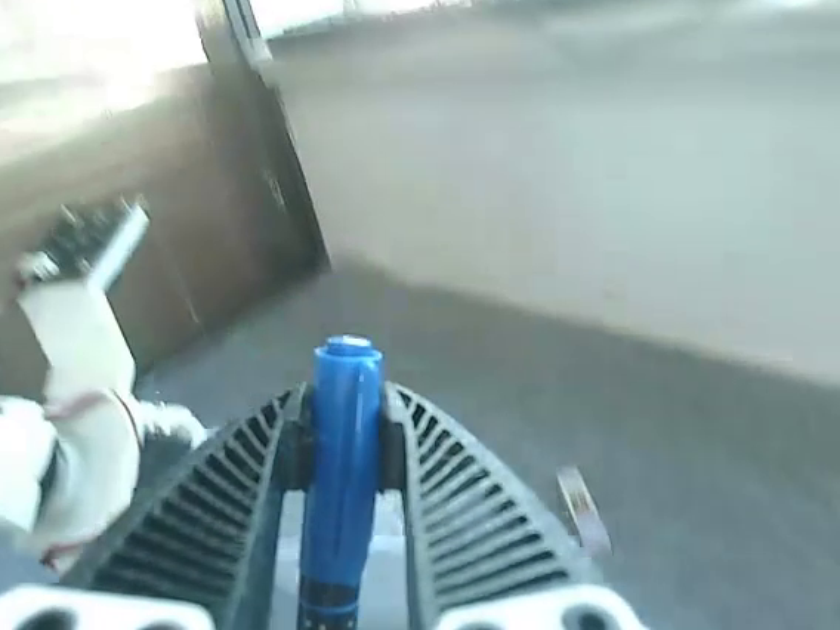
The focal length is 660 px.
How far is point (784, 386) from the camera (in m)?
0.513
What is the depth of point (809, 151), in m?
0.462
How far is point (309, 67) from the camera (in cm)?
79.0
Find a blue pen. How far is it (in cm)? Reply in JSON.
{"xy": [340, 469], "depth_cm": 12.3}
